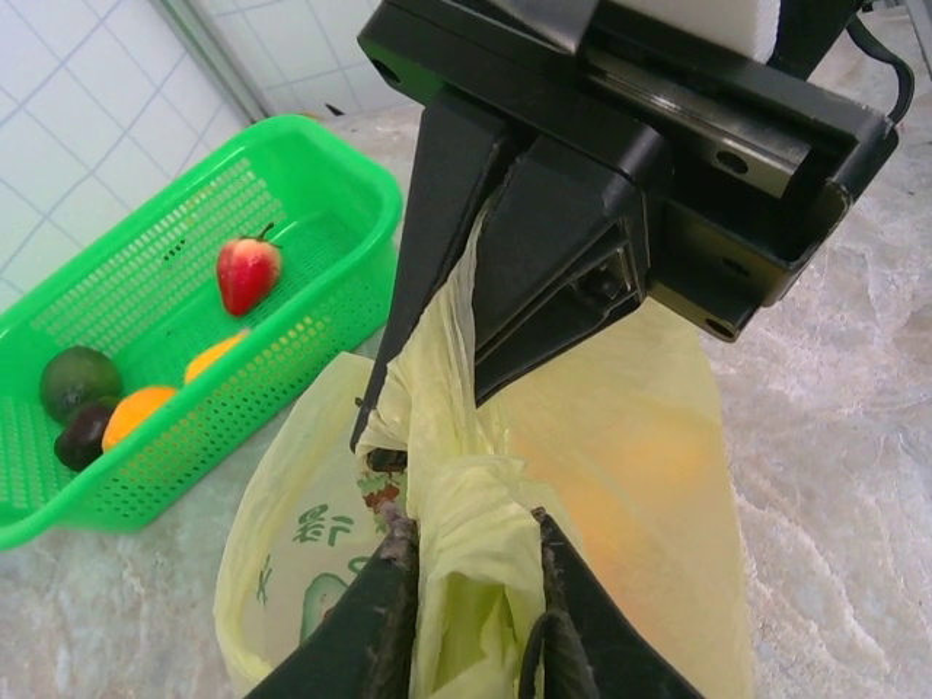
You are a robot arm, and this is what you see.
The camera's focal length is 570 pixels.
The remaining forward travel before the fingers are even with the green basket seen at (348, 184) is 41.7 centimetres.
